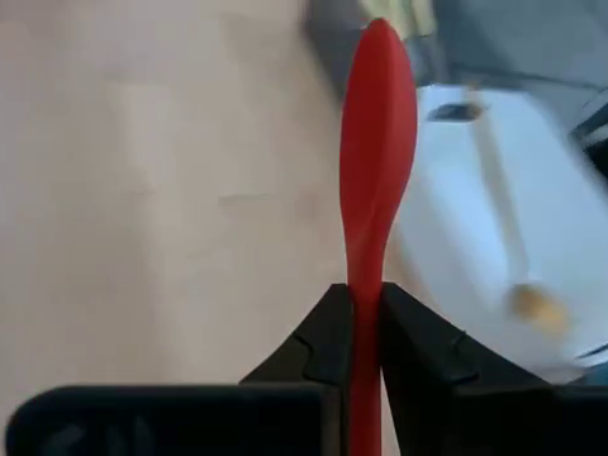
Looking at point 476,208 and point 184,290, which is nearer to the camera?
point 184,290

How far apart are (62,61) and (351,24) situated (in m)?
0.21

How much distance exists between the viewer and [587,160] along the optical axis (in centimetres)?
200.7

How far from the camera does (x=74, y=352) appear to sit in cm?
18.8

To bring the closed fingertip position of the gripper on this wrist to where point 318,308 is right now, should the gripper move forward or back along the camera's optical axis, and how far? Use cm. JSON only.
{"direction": "back", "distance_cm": 2.0}

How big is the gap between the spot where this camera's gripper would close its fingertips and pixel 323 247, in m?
0.16

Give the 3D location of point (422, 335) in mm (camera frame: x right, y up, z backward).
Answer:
(22, -20, -74)

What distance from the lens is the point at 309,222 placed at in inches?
10.91

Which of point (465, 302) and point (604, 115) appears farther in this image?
point (604, 115)

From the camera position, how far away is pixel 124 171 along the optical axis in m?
0.24

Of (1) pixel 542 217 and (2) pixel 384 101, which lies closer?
(2) pixel 384 101

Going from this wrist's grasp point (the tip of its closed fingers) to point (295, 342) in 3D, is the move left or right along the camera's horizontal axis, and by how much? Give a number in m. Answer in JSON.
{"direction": "left", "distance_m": 0.017}

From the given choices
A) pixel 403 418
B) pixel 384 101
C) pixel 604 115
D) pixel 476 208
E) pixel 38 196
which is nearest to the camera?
pixel 403 418

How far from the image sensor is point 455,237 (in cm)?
24.4

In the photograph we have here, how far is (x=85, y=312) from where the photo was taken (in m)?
0.20

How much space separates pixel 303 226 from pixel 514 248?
190 millimetres

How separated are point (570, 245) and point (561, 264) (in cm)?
1.7

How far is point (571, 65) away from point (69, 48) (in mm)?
3581

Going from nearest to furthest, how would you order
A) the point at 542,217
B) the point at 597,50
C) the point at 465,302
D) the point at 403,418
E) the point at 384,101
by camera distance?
the point at 403,418
the point at 384,101
the point at 465,302
the point at 542,217
the point at 597,50

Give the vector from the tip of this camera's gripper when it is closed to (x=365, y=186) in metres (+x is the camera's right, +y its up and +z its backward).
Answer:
(0.000, 0.030, 0.006)

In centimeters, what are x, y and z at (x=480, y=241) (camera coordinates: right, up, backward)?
(14.5, -1.1, -32.9)

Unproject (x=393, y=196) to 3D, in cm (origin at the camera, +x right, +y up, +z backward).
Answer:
(2.1, 0.7, -9.7)

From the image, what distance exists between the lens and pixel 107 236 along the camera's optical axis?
22.2cm

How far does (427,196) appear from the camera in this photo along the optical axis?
0.852 feet

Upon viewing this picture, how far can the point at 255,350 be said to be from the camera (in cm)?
21.9

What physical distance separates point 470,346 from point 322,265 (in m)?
0.20

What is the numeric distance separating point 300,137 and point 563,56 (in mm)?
3493
